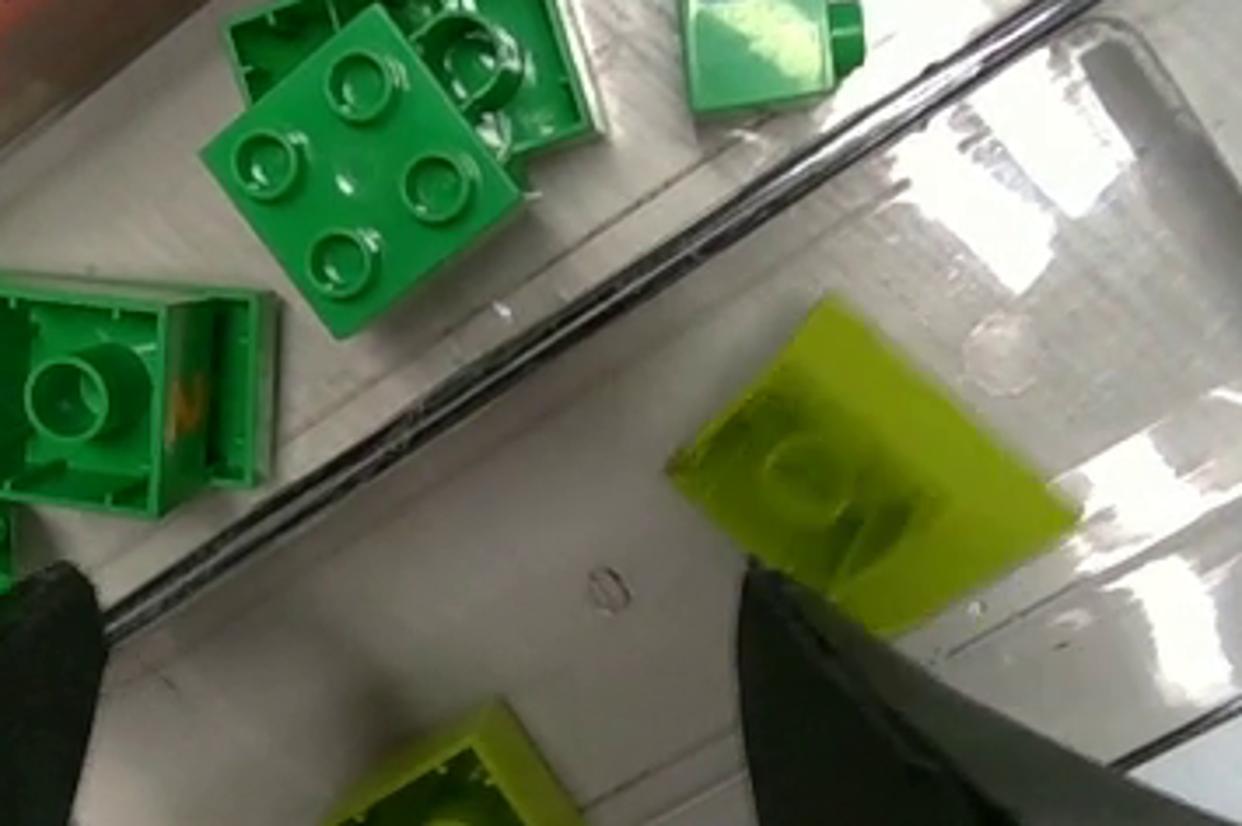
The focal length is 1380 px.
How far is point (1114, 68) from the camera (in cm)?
19.9
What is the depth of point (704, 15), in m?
0.178
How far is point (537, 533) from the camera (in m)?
0.227
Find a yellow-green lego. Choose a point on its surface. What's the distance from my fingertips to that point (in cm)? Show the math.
Where the fingertips would meet: at (415, 600), depth ≈ 14.9 cm
Yellow-green lego: at (848, 477), depth ≈ 20.0 cm
Ahead = object depth − fingertip depth = 20.0 − 14.9 = 5.1 cm
Right of the fingertips ≈ 6.1 cm
Down from the fingertips ≈ -1.2 cm
Distance = √(ahead² + right² + down²) = √(5.1² + 6.1² + (-1.2)²) = 8.0 cm
